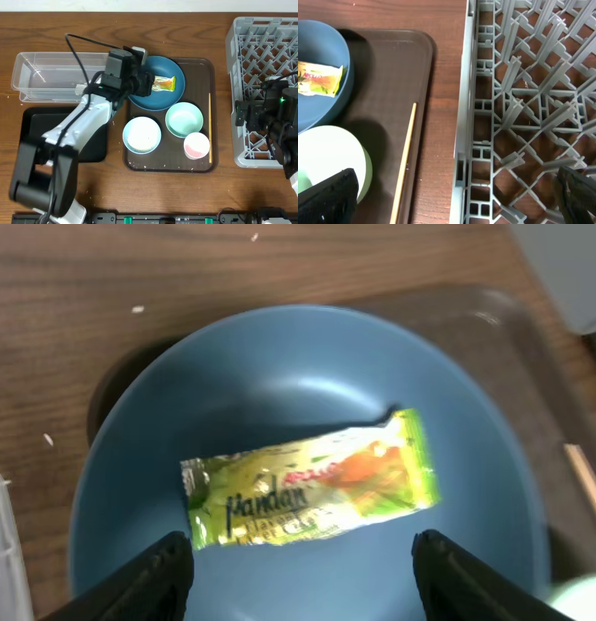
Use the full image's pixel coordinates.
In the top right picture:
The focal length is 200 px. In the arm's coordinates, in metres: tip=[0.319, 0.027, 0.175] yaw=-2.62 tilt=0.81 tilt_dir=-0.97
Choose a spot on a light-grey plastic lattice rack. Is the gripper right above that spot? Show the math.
Light-grey plastic lattice rack: at (553, 93)
Going straight down, the gripper lands at: (460, 188)
Error right in the picture ≈ 0.131 m
Error up in the picture ≈ 0.129 m
Picture right, in the arm's axes = (cos(yaw), sin(yaw)) = (cos(-2.62), sin(-2.62)) = (-0.867, -0.498)
Picture up, in the arm's axes = (-sin(yaw), cos(yaw)) = (0.498, -0.867)
Move = error right * picture right + error up * picture up = 0.131 * (-0.867, -0.498) + 0.129 * (0.498, -0.867) = (-0.049, -0.177) m
Goal = tip + move = (0.319, 0.027) + (-0.049, -0.177) = (0.270, -0.150) m
Distance to move = sqrt((-0.049)^2 + (-0.177)^2) = 0.184 m
Lined up (within 0.02 m)? 0.184 >= 0.02, so no
